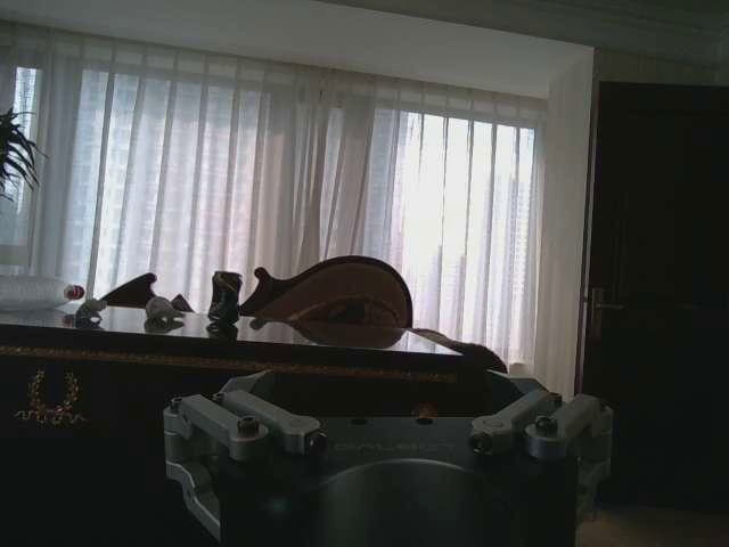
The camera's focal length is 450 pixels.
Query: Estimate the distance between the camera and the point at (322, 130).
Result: Looks like 9.9 ft.
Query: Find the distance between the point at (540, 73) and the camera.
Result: Maybe 8.7 ft.
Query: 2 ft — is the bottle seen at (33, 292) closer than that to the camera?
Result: no
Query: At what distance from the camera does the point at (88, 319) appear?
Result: Around 2.4 ft.
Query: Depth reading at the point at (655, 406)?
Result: The camera is 6.9 ft from the point at (655, 406).
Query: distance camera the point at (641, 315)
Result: The camera is 6.9 ft from the point at (641, 315).
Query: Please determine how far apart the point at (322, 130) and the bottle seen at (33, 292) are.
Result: Looks like 8.1 ft.
